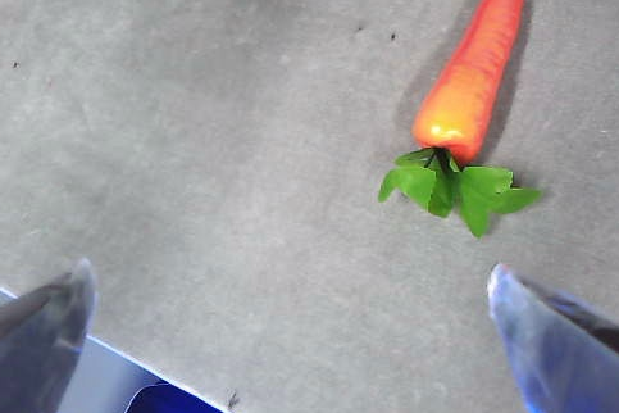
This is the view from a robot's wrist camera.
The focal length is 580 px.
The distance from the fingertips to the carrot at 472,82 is 23 cm.
